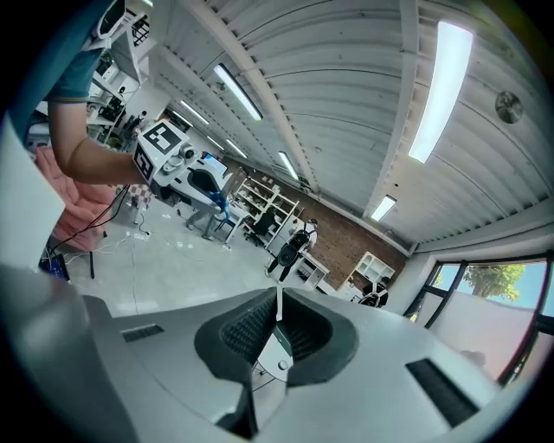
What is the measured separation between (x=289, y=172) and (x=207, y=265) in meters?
4.190

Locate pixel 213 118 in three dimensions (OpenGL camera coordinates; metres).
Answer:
(-2.616, 4.222, -4.122)

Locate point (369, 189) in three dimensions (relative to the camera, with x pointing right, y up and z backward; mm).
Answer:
(2131, 802, -2684)

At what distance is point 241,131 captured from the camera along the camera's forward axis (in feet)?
13.560

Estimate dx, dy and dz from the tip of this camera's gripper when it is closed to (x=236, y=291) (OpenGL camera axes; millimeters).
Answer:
(-672, -1055, -1838)

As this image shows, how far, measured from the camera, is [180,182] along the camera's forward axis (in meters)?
0.191

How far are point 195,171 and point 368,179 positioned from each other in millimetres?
3160

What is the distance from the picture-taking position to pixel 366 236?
3986 mm

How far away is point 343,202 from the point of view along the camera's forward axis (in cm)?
439.3

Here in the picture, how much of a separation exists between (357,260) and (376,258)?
0.635 metres

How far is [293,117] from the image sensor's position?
216.9cm

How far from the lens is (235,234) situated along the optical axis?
4147mm

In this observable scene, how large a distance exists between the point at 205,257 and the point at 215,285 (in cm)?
66.1

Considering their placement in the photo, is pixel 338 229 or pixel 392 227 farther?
pixel 338 229

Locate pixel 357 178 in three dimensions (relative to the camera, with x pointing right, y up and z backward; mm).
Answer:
(1819, 1031, -2698)

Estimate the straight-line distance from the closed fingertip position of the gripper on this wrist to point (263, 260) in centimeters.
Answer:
380.3

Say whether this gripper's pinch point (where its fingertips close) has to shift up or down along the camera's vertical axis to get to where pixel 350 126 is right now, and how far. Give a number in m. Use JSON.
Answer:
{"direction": "up", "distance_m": 1.532}

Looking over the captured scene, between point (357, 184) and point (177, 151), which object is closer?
point (177, 151)

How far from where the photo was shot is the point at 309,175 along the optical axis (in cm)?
409.9

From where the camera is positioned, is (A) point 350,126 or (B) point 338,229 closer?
(A) point 350,126

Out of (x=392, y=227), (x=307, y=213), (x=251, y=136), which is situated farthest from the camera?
(x=307, y=213)

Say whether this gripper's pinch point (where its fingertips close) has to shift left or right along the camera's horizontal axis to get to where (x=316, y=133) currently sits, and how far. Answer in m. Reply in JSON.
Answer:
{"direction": "right", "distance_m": 0.757}

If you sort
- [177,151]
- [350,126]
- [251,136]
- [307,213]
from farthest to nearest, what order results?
1. [307,213]
2. [251,136]
3. [350,126]
4. [177,151]

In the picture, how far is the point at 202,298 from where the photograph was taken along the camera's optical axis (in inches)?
54.53

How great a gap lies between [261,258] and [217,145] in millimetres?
5632

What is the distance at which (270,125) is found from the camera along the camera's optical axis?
9.269 feet

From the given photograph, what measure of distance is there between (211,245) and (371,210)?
4304 mm
